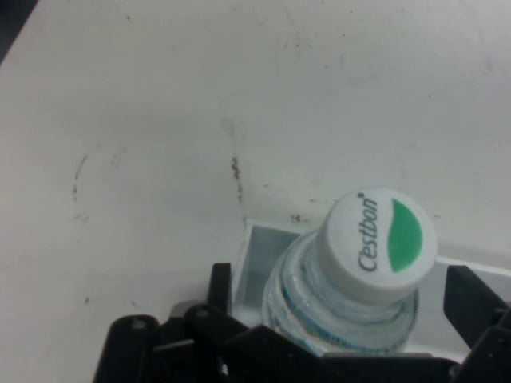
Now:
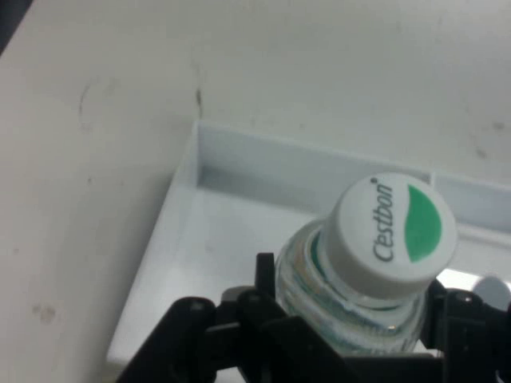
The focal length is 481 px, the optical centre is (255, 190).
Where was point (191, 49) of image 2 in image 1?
[221, 102]
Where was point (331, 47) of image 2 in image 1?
[405, 93]
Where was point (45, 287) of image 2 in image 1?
out of view
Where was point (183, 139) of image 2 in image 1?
[218, 228]
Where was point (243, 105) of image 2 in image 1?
[297, 177]
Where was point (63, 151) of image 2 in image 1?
[51, 253]
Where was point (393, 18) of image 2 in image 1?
[479, 54]
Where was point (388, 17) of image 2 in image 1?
[473, 52]
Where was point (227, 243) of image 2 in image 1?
out of view
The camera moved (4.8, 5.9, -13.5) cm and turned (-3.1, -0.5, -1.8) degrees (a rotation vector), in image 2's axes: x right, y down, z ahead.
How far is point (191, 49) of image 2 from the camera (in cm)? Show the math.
Match in image 1: (221, 102)
Lens distortion: small
With the camera's turn undone = (221, 102) rotated by (3.1, 0.5, 1.8) degrees = (228, 74)
Parallax in x = 228 - 191 = 37 px
Pixels from centre = 228 - 255 = -27 px
Depth = (focal length * move right - pixels from centre * move ahead) / parallax = (481 * 4.8 - (-27) * (-13.5)) / 37 = (2308.8 - 364.5) / 37 = 1944.3 / 37 = 52.5 cm
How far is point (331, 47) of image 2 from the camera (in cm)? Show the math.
Match in image 1: (405, 93)
Lens distortion: small
With the camera's turn undone = (405, 93) rotated by (3.1, 0.5, 1.8) degrees = (415, 70)
Parallax in x = 415 - 331 = 84 px
Pixels from centre = 415 - 255 = 160 px
Depth = (focal length * move right - pixels from centre * move ahead) / parallax = (481 * 4.8 - 160 * (-13.5)) / 84 = (2308.8 - (-2160)) / 84 = 4468.8 / 84 = 53.2 cm
